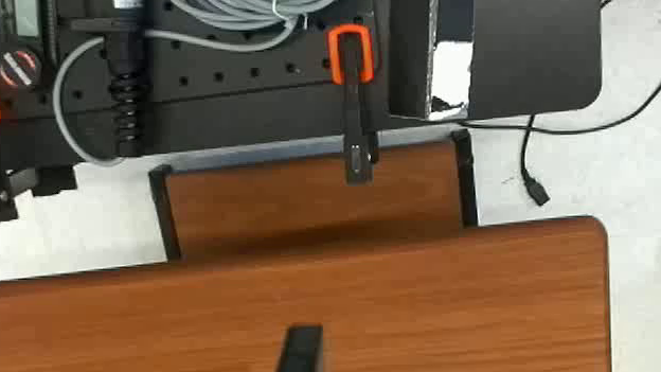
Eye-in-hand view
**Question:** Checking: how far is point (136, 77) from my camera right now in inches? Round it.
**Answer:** 22 in.

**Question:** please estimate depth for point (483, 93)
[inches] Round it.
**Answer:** 22 in.

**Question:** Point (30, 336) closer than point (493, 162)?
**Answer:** Yep.

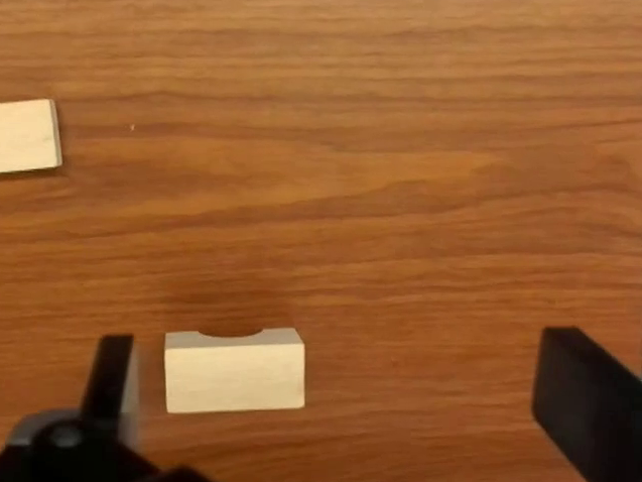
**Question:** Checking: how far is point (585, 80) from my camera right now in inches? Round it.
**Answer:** 14 in.

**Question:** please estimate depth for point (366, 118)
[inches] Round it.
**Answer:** 14 in.

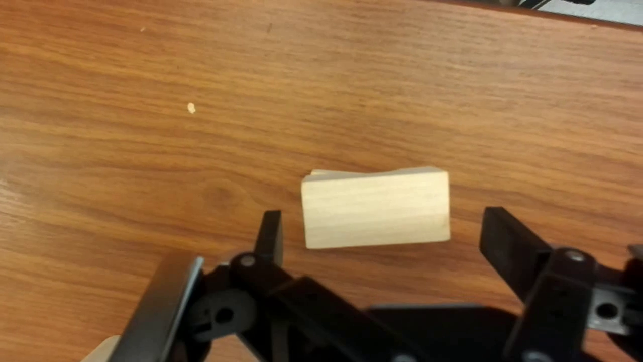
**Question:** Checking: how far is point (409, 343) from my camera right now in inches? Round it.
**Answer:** 3 in.

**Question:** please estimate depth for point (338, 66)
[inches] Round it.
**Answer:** 8 in.

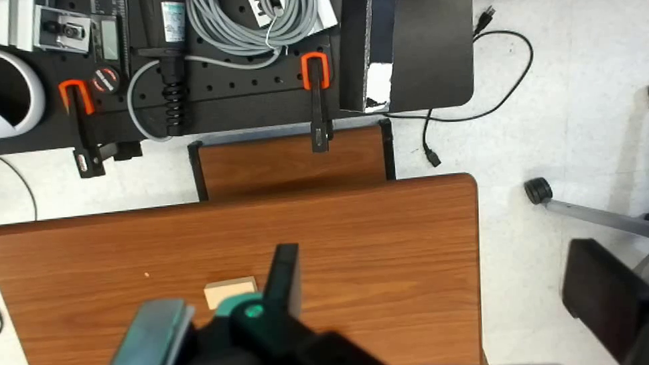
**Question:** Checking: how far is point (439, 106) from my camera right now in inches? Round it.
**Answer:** 22 in.

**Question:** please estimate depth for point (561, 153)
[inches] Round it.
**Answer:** 51 in.

